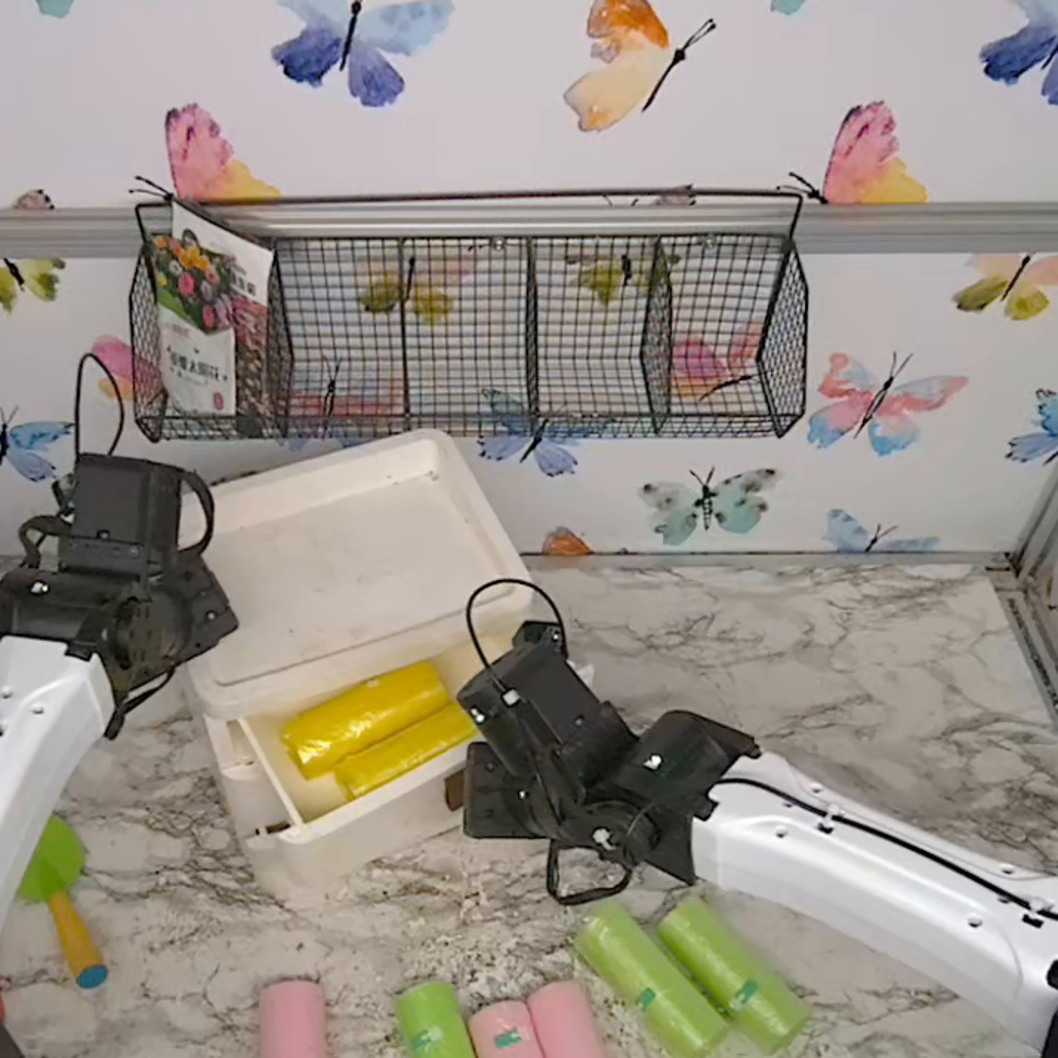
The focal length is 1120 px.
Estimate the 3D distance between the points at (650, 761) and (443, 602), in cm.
31.5
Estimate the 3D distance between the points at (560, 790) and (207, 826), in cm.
48.3
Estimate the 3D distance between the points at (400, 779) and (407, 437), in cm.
31.5
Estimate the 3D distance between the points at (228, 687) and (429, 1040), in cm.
31.1
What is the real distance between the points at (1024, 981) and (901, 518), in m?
0.860
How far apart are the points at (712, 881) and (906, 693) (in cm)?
64.1
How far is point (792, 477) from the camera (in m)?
1.188
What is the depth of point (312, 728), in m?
0.843
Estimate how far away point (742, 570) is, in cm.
123.4
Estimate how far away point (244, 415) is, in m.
0.950
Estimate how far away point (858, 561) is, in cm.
125.6
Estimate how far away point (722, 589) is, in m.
1.214
